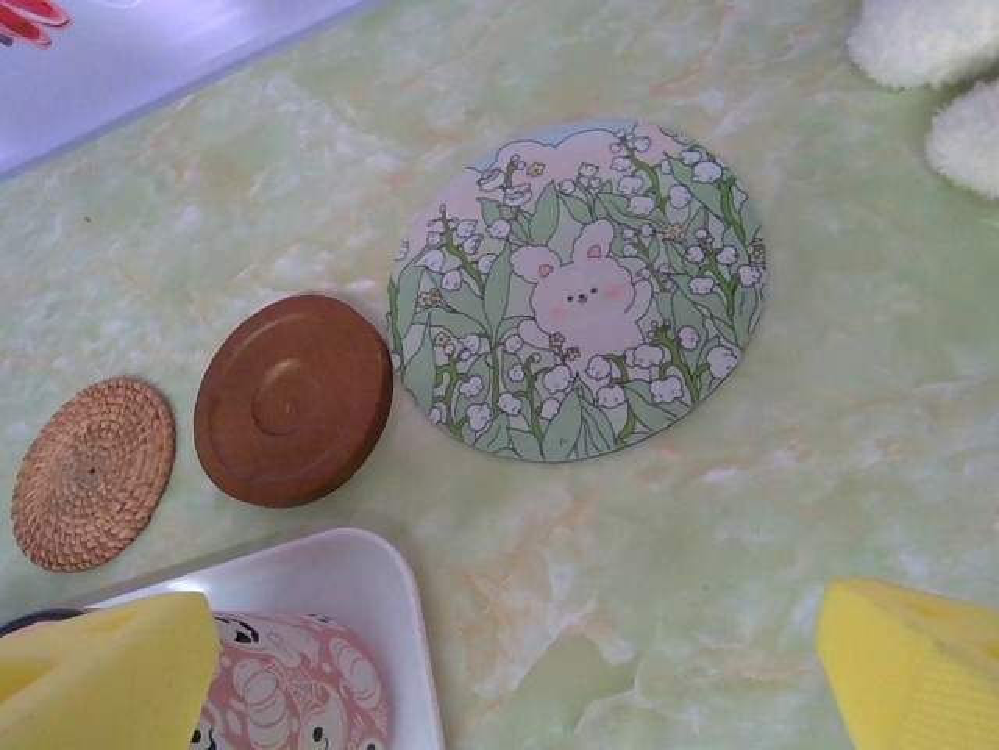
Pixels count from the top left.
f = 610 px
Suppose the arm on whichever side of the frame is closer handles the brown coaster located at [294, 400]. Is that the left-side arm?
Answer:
yes
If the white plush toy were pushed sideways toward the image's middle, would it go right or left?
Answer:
left
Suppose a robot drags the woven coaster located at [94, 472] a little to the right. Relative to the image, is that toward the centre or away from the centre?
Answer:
toward the centre
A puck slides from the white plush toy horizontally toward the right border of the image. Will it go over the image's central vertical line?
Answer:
no
